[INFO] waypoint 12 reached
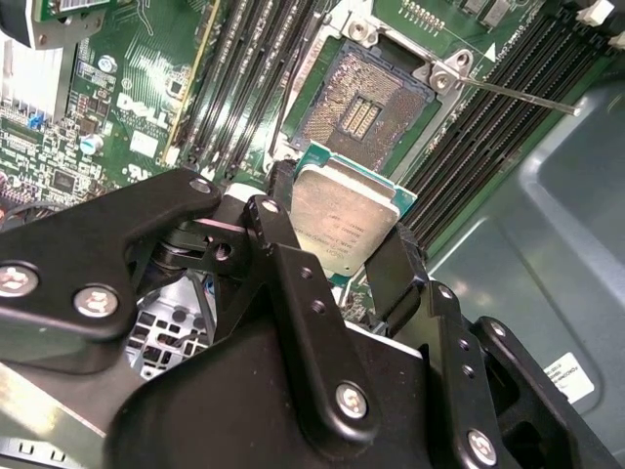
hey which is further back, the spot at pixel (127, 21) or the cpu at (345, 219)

the spot at pixel (127, 21)

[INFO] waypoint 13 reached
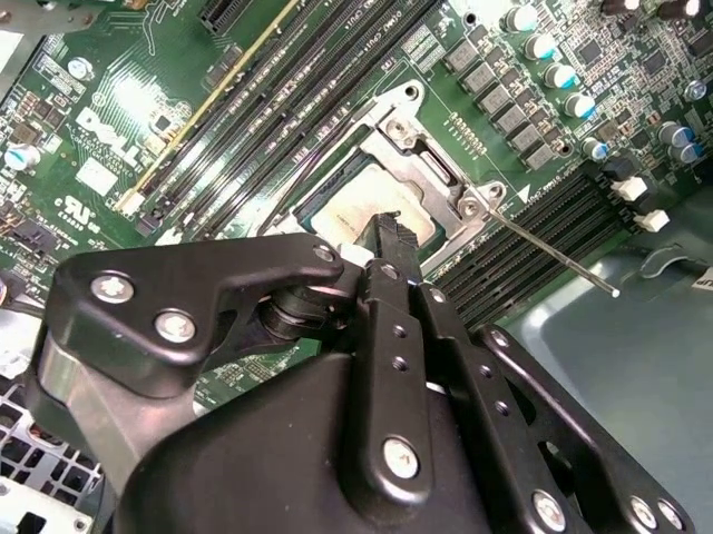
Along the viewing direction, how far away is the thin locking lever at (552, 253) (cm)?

15cm

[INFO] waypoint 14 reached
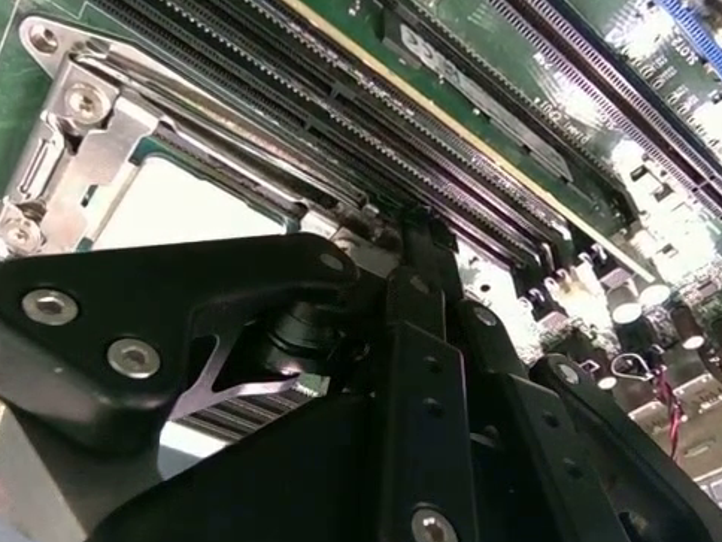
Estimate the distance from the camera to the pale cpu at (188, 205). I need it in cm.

14cm

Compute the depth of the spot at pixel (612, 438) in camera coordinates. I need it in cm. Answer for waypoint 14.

10cm

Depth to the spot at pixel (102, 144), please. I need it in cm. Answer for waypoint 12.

21cm

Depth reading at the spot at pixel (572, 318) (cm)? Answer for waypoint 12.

15cm

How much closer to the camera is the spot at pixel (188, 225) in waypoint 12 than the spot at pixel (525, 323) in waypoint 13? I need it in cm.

12cm

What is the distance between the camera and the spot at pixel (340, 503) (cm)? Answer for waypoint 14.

7cm

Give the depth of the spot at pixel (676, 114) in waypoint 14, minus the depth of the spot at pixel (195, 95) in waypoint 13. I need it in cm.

-3cm

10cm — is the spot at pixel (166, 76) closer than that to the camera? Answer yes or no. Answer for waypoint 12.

no

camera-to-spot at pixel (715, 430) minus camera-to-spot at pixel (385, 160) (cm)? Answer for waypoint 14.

4cm

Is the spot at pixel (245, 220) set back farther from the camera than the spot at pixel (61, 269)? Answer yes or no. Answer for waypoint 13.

yes

